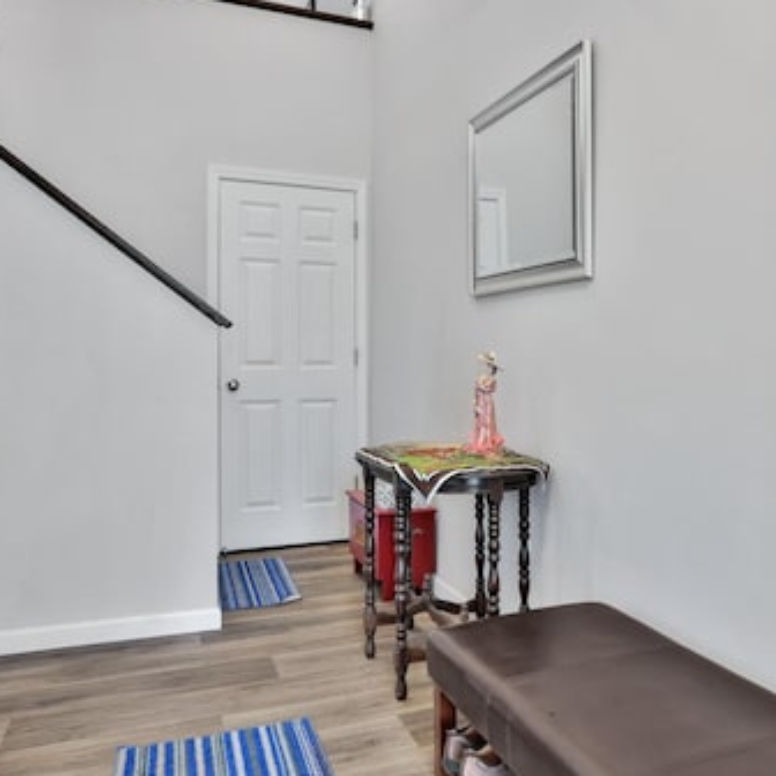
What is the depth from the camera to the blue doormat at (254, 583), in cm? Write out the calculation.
Edge pixels: (219, 591), (299, 592)
True size parallel to the image plane: about 38.2 cm
Size in the image = sqrt((299 - 219)^2 + (592 - 591)^2) = 80 px
Focal length: about 710 px
Depth = focal length * true size / size in the image = 710 * 38.2 / 80 = 339.0 cm
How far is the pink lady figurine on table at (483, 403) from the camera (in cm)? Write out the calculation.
Edge pixels: (486, 352), (485, 455)
True size parallel to the image plane: about 35.6 cm
Size in the image = sqrt((486 - 485)^2 + (455 - 352)^2) = 103 px
Depth = focal length * true size / size in the image = 710 * 35.6 / 103 = 245.4 cm
